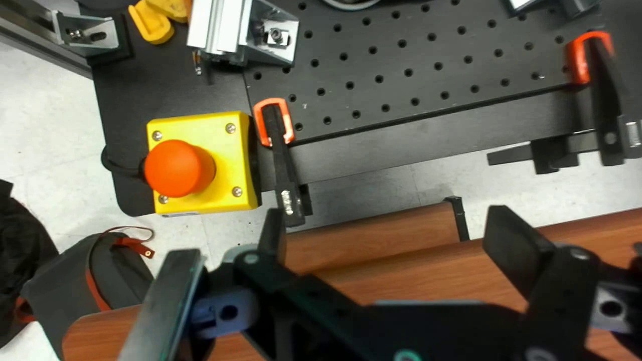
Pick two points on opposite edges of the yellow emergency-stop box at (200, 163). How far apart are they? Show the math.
Physical size ≈ 7.3 cm
Endpoints: (196, 115), (205, 212)
Size in the image = √((205 − 196)² + (212 − 115)²) = 97 px
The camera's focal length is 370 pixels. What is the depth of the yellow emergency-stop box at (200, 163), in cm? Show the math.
Distance = focal length × physical size ÷ size in the image = 370 × 7.3 ÷ 97 = 27.8 cm
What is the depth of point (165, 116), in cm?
32.4
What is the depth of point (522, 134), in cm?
30.7
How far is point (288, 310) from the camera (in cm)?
9.0
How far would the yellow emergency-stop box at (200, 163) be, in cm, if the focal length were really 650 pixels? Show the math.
Distance = focal length × physical size ÷ size in the image = 650 × 7.3 ÷ 97 = 48.9 cm
